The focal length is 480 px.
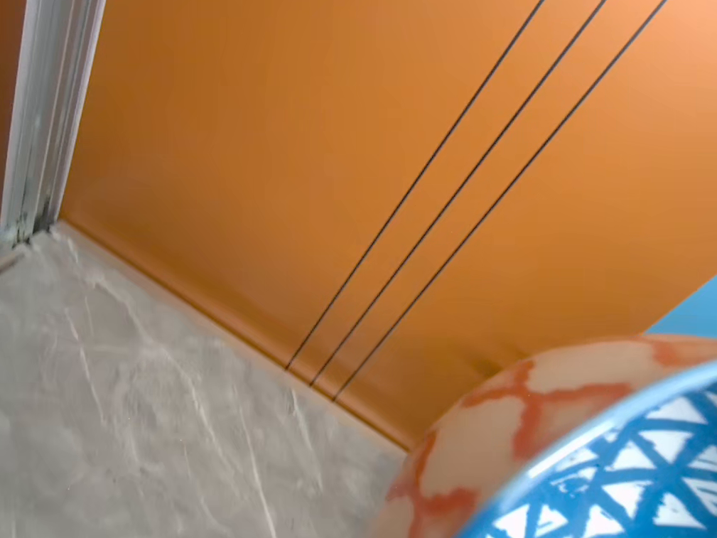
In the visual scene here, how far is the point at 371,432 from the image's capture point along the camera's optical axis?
0.592 metres

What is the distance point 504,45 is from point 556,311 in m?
0.247

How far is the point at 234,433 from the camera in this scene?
48.4cm

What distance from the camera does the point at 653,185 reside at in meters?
0.429

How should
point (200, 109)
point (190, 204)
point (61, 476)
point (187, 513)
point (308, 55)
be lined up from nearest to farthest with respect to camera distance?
point (61, 476) < point (187, 513) < point (308, 55) < point (200, 109) < point (190, 204)

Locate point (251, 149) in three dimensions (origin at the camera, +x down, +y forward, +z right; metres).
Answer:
(-0.110, 0.497, -0.108)

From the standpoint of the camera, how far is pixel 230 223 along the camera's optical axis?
54.0cm

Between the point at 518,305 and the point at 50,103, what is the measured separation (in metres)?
0.511

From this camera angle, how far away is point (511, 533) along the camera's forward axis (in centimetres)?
12.2

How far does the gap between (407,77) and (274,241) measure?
8.41 inches

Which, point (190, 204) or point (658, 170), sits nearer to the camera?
point (658, 170)

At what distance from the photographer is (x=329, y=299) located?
55.5 cm

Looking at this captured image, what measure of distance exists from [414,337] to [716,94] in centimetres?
33.9

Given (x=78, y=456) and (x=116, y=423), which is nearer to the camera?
(x=78, y=456)

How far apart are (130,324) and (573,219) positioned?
1.515 feet

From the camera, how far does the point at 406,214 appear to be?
1.610 feet

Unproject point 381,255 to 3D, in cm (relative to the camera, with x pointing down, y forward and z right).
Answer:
(-1.1, 51.7, 2.4)

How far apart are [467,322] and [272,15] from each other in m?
0.337

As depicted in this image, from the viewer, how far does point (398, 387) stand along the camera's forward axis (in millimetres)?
590

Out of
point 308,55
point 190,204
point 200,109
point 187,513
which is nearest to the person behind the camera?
point 187,513

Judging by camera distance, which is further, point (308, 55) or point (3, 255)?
point (3, 255)

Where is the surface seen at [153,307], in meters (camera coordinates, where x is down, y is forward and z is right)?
(0.043, 0.542, -0.233)

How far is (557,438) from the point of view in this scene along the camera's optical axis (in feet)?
0.195
